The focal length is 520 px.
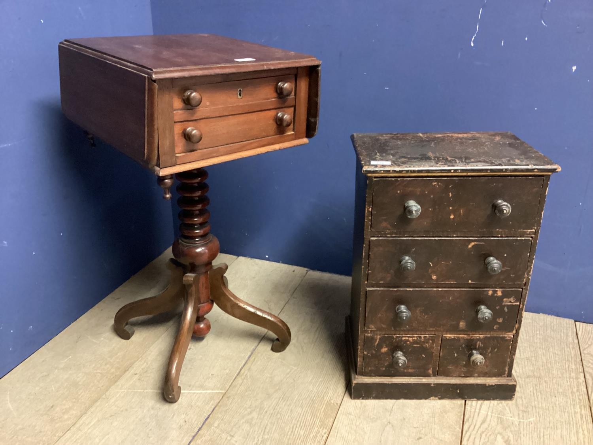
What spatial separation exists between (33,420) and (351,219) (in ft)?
3.77

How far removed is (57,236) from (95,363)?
15.9 inches

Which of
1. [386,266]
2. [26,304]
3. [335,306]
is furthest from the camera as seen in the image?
[335,306]

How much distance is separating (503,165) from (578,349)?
81 centimetres

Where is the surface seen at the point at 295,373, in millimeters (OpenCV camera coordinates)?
(-2, 435, 1508)

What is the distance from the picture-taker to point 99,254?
1.79 meters

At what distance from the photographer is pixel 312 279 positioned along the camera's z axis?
6.48ft

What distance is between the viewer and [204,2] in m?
1.77

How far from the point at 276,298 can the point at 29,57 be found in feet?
3.51

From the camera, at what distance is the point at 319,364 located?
154cm

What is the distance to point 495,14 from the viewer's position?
1484 millimetres

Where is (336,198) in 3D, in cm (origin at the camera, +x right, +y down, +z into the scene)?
(14, -8, 187)

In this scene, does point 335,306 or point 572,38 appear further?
point 335,306

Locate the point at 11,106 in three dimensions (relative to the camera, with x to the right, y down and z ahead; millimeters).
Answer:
(-760, -307, 1393)

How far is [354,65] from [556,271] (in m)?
0.94

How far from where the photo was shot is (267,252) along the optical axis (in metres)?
2.07

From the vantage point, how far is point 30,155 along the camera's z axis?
147 cm

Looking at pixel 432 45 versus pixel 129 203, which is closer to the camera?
pixel 432 45

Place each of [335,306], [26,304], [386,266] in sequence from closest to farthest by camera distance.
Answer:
1. [386,266]
2. [26,304]
3. [335,306]

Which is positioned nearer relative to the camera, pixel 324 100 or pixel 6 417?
pixel 6 417

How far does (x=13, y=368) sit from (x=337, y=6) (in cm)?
145

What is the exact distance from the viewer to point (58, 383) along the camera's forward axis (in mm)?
1454

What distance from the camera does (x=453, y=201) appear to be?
1192 millimetres
